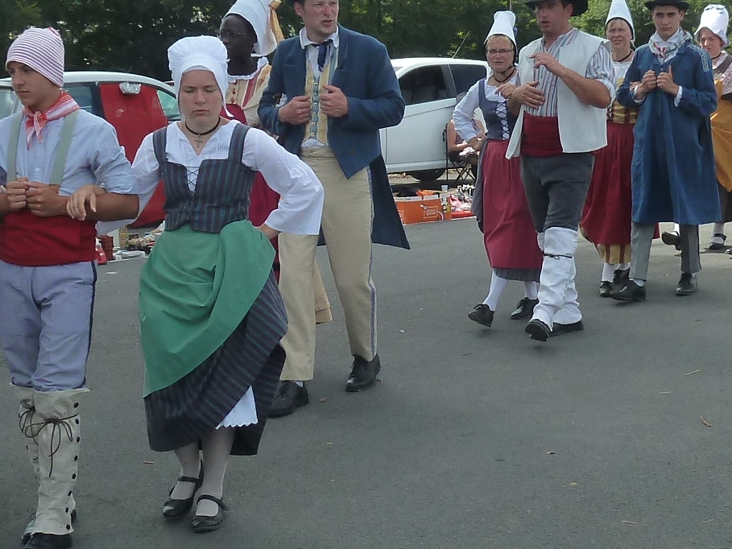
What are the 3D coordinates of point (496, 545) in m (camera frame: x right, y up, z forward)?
(0.46, -0.96, 4.87)

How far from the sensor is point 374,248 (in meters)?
12.7

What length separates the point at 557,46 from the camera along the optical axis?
834 centimetres

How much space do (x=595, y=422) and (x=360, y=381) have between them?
136cm

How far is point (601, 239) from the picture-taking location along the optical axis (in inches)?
381

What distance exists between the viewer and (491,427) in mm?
6425

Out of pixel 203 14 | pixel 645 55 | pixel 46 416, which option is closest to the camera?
pixel 46 416

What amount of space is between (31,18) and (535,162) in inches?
1543

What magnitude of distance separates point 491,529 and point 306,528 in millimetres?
689

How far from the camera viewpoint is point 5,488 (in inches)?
227

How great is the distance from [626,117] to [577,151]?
1.64 meters

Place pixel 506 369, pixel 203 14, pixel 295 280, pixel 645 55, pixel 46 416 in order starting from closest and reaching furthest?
pixel 46 416, pixel 295 280, pixel 506 369, pixel 645 55, pixel 203 14

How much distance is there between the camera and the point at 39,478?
5.12 metres

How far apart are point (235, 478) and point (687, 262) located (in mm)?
4828

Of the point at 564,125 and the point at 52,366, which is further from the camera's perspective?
the point at 564,125

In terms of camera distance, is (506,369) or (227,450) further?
(506,369)

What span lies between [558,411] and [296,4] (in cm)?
249

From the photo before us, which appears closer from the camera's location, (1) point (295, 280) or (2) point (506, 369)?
(1) point (295, 280)

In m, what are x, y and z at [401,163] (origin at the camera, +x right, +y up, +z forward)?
(0.44, 1.39, 17.29)

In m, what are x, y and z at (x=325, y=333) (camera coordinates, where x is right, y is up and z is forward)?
(-0.26, -0.38, 8.91)

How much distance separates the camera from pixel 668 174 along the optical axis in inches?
375

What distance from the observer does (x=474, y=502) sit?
210 inches

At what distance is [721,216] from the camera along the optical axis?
10.5 m
